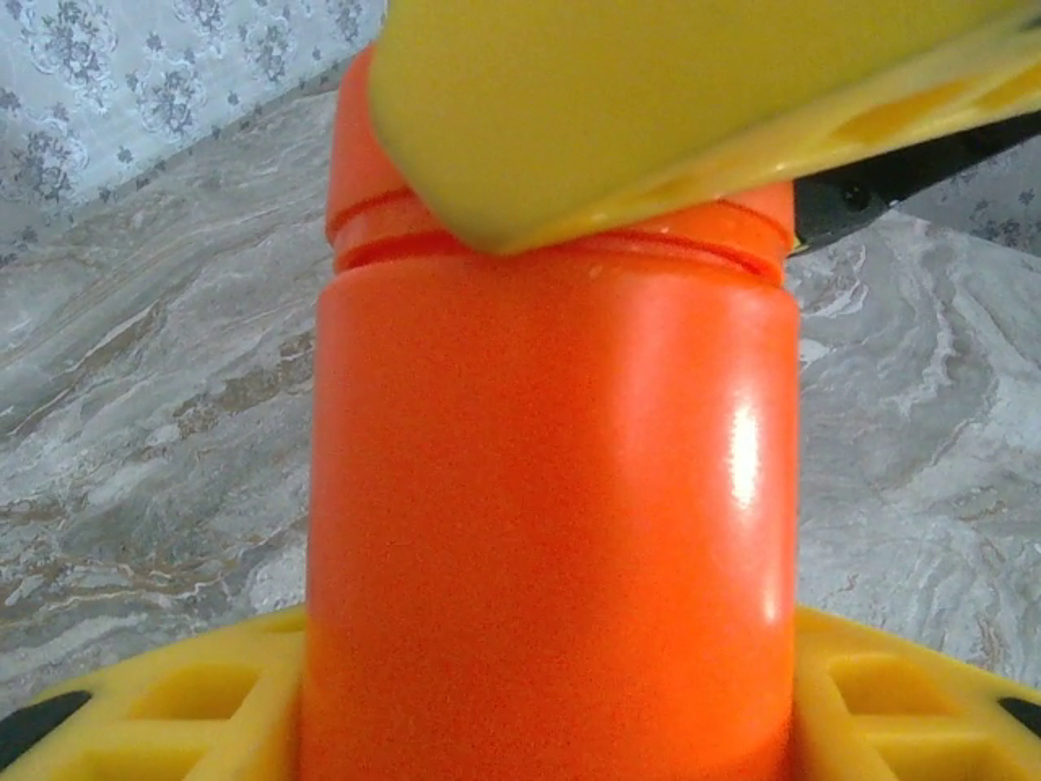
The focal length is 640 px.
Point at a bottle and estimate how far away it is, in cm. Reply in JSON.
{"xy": [550, 557], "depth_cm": 5.2}
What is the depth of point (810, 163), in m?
0.04
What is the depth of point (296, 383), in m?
0.38
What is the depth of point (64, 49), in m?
0.42
